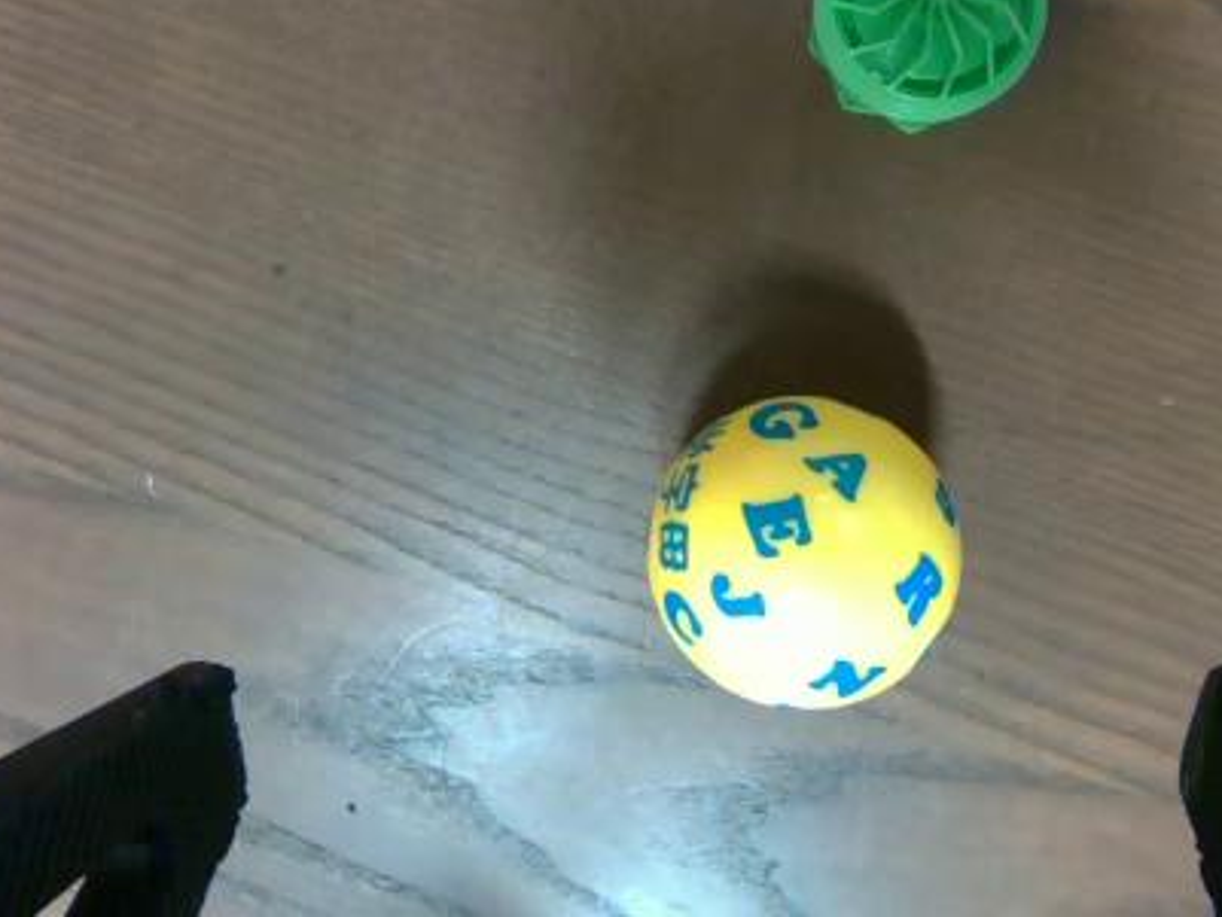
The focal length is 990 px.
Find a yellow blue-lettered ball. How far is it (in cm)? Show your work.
Pixel: (802, 519)
Edges: (650, 552), (961, 552)
Apparent size = 961 - 650 = 311 px
Real size: about 6.2 cm
Depth = focal length * real size / apparent size = 990 * 6.2 / 311 = 19.7 cm
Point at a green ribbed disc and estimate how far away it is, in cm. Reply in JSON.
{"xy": [930, 7], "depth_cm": 21.7}
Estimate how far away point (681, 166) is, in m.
0.242
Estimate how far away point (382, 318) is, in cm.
24.2
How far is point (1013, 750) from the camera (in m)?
0.251
